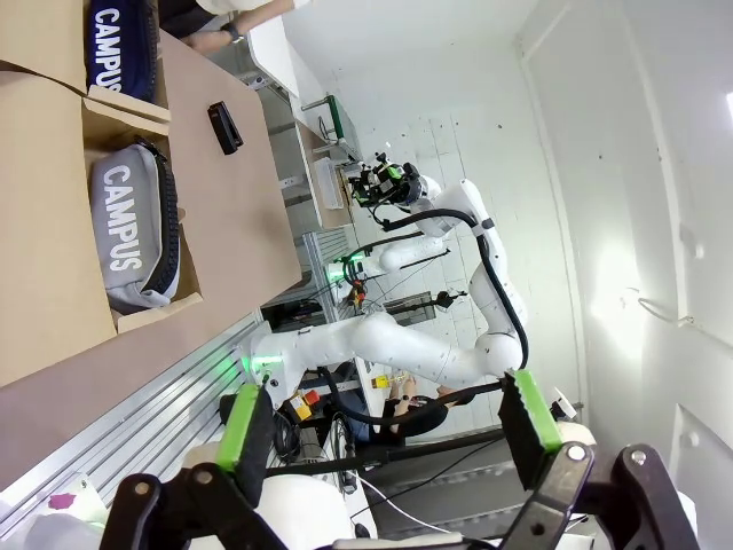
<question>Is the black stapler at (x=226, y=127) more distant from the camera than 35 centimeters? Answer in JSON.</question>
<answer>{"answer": true}</answer>
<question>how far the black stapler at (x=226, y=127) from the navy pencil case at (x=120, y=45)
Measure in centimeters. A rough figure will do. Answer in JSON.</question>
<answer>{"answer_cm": 47}</answer>
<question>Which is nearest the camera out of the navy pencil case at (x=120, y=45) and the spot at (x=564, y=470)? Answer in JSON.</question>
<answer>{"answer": "spot at (x=564, y=470)"}</answer>
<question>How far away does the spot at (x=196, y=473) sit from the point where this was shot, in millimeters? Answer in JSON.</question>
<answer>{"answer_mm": 89}</answer>
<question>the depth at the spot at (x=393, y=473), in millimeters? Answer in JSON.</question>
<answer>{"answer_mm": 3319}</answer>
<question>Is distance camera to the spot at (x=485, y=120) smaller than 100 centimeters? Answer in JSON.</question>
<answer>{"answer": false}</answer>
